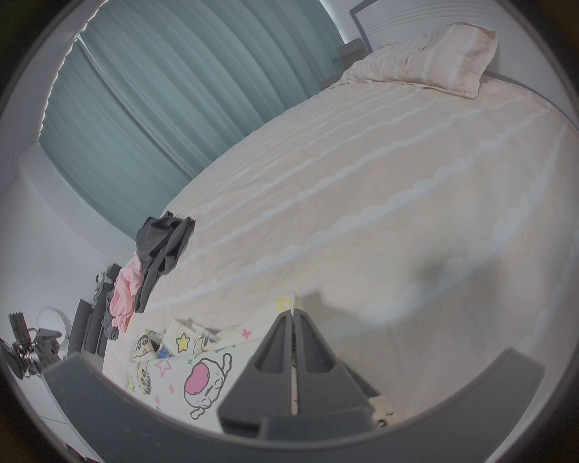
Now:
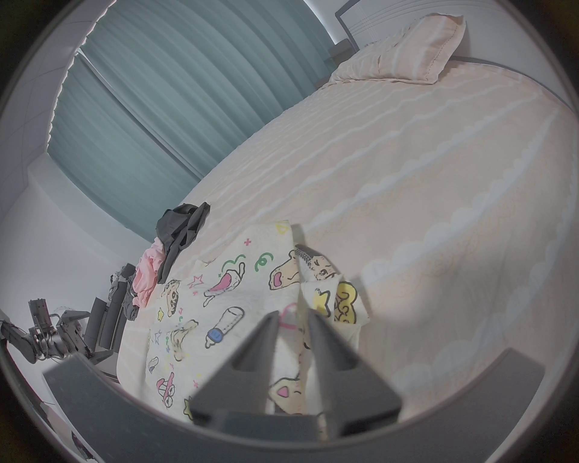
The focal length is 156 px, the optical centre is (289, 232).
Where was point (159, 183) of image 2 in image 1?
[149, 180]
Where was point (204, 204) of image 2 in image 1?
[188, 219]
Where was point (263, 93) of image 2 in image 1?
[264, 90]
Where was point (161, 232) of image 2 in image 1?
[139, 246]
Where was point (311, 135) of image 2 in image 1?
[332, 142]
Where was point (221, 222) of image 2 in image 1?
[206, 256]
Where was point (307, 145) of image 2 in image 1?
[329, 156]
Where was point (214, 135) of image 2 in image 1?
[209, 131]
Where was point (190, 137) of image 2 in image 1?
[183, 132]
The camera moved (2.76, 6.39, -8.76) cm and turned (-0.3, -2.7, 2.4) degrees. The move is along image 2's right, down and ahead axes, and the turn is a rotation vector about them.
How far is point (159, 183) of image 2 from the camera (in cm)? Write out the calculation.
Same point in image 1: (149, 180)
Lens distortion: too large to triangulate
Depth ≈ 140.7 cm
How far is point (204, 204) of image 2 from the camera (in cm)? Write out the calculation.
Same point in image 1: (188, 219)
Lens distortion: too large to triangulate
Depth ≈ 45.0 cm
